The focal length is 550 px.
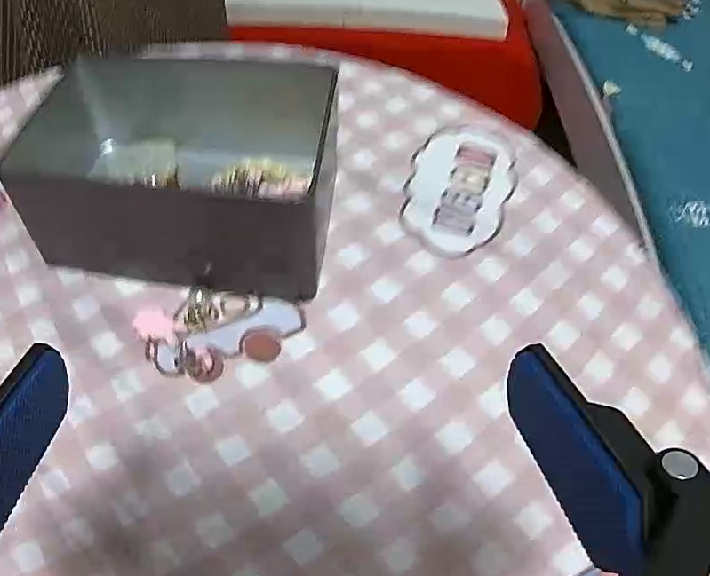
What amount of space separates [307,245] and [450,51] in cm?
96.7

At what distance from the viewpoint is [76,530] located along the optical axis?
179 millimetres

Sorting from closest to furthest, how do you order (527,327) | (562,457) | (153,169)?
(562,457)
(527,327)
(153,169)

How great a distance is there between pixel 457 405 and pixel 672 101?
0.883 m

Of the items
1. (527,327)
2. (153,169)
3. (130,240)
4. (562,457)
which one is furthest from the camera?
(153,169)

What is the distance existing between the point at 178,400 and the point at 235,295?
0.057 meters

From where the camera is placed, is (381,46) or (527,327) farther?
(381,46)

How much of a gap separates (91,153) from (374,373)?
19.6 centimetres

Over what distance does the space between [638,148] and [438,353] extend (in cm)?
70.3

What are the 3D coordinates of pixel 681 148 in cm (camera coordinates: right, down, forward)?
(53.4, -19.8, 75.5)

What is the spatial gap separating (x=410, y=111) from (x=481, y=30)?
845mm

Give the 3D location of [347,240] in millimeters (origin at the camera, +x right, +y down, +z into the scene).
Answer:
(-3, -23, 269)

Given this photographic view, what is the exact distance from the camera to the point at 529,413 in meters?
0.107

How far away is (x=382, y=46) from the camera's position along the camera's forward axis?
1.035 meters

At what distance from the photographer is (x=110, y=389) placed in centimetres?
21.6

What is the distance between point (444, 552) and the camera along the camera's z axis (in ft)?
0.614

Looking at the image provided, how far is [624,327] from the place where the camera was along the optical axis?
24.4 cm

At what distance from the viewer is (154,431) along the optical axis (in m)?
0.207

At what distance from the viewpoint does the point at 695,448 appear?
208 mm

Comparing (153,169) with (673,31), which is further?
(673,31)

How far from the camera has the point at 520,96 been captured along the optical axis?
1.121 meters

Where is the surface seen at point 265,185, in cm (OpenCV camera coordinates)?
(-4.6, -5.2, 27.7)

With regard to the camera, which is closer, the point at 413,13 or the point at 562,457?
the point at 562,457
